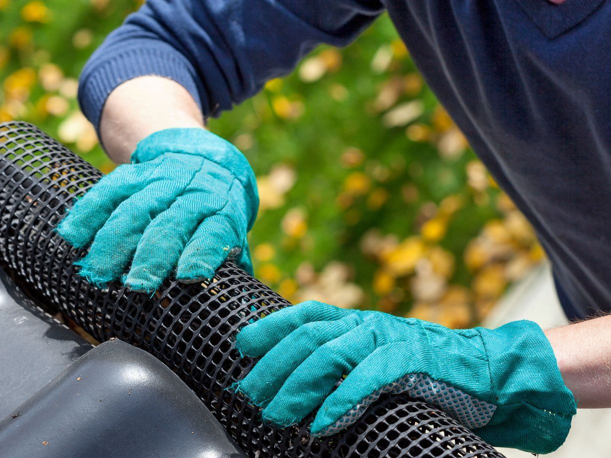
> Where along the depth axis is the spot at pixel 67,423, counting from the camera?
663mm
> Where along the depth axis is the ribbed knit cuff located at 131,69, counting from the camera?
922mm
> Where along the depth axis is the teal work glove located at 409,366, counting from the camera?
680mm
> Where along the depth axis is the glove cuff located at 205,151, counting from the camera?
814mm
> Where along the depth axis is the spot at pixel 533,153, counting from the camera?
865mm
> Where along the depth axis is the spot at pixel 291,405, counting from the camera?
669mm
